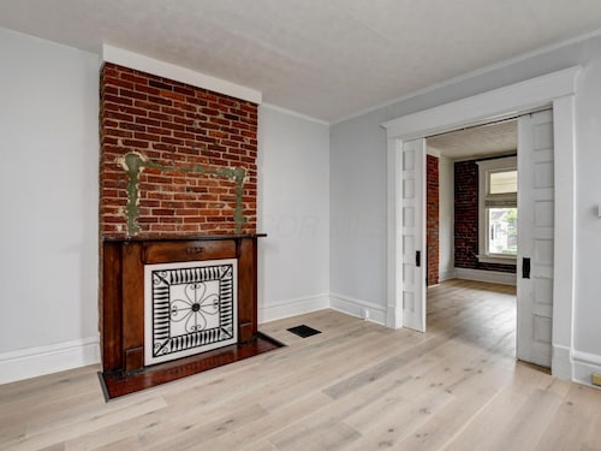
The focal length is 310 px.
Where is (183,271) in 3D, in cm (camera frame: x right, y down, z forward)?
(-113, 44, 302)

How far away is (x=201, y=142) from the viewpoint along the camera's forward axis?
3.21m

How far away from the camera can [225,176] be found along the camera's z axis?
3.38m

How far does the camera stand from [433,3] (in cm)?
211

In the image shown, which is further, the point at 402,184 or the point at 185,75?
the point at 402,184

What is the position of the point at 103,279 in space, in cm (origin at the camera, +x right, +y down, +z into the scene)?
(-166, 46, 268)

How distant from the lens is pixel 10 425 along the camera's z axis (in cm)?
205

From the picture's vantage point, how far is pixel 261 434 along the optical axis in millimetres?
1916

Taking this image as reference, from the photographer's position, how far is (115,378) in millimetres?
2625

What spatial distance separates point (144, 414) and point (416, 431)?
1.81 m

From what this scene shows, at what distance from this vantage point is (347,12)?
88.1 inches

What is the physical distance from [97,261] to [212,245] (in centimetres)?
103

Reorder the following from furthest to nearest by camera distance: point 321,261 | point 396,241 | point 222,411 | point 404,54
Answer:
1. point 321,261
2. point 396,241
3. point 404,54
4. point 222,411

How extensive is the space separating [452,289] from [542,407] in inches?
165

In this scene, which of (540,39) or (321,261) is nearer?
(540,39)

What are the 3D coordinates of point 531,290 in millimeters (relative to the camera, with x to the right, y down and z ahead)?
(2156, 603, 2792)

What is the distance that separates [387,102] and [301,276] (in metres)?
2.60

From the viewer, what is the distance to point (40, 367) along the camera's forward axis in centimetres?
270

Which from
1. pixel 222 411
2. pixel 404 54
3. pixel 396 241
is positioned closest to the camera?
pixel 222 411

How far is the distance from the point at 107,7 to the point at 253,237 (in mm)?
2243

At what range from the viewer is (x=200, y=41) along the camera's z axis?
2.64m

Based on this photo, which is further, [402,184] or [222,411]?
[402,184]

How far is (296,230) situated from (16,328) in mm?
2999
